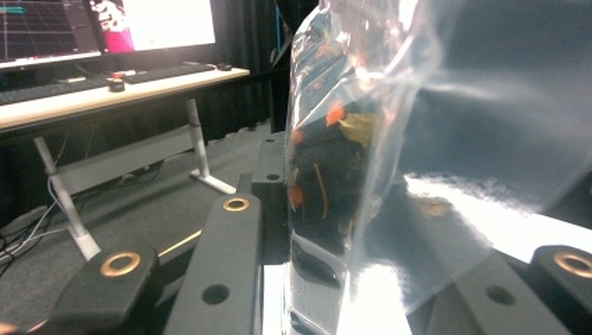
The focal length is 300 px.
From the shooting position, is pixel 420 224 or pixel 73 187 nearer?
pixel 420 224

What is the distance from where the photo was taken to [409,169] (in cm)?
6.1

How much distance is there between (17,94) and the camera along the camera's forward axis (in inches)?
44.51

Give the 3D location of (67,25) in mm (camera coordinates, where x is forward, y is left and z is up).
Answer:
(1435, 1090, 678)

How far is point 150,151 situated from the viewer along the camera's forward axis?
174.2 cm

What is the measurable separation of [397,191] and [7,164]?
2.208m

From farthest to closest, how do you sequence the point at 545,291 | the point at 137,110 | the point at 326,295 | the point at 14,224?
the point at 14,224 > the point at 137,110 > the point at 326,295 > the point at 545,291

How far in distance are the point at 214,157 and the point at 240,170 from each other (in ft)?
1.176

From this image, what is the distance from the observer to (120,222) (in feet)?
5.459

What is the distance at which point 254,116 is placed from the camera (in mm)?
2749

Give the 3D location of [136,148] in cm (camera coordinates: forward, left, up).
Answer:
(167.5, 88.7, 10.6)

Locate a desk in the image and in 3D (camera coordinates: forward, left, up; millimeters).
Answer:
(105, 90), at (1239, 785, 320)

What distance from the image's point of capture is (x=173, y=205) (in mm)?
1802

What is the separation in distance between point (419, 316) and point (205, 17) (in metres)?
1.975

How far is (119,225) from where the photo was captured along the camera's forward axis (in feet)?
5.404

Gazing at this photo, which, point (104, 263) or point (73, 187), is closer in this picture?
point (104, 263)

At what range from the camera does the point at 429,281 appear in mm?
61

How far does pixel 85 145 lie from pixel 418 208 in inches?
81.99
